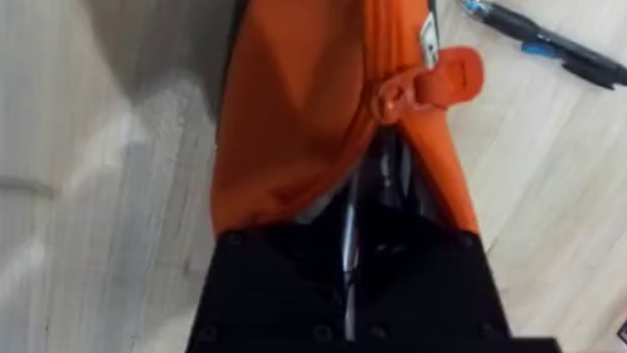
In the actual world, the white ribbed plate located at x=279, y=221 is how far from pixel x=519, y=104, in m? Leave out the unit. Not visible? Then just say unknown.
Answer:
unknown
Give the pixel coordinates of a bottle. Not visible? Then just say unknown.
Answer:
unknown
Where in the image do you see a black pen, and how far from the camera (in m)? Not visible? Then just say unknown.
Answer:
x=548, y=42, 0.247 metres
